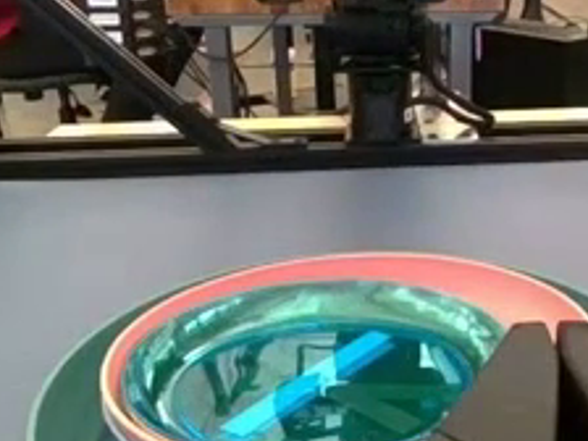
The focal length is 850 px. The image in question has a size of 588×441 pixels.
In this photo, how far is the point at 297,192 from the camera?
701 mm

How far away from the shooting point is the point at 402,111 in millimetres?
751

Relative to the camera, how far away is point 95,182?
0.771 metres

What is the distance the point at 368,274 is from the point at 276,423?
116 millimetres

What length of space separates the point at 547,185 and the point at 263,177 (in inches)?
9.44

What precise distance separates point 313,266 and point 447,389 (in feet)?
0.348

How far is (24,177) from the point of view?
794 millimetres

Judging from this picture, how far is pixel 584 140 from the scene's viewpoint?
73.6 centimetres

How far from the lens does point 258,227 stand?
2.102ft

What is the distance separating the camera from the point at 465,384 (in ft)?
1.155

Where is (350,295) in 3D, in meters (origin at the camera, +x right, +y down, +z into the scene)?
(0.029, 0.036, 0.413)

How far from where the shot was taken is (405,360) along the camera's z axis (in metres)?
0.370

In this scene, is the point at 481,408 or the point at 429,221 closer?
the point at 481,408

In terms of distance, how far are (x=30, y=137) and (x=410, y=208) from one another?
403 mm

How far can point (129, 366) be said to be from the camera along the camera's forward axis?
354 mm

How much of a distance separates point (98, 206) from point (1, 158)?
0.478ft

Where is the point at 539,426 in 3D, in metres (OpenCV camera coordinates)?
(0.022, 0.018, 0.073)

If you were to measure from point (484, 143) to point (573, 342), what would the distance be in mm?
670

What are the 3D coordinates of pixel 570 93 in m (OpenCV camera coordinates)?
(0.722, -0.334, 2.140)
